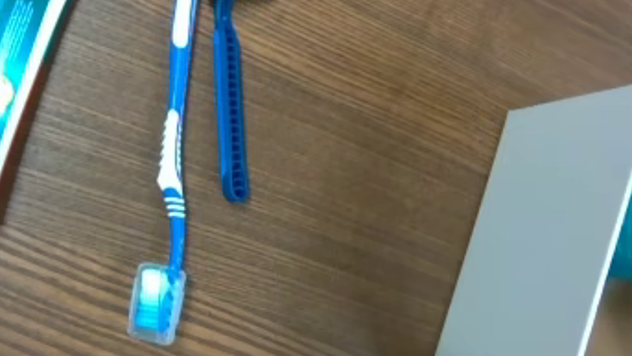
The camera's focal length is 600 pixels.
the surface at (474,61) camera depth:
13.6 inches
measured distance the surface at (286,19) to the surface at (467,89):
4.3 inches
the surface at (474,61) ↔ the surface at (240,154) distance:
5.7 inches
camera range to the surface at (421,194):
13.1 inches
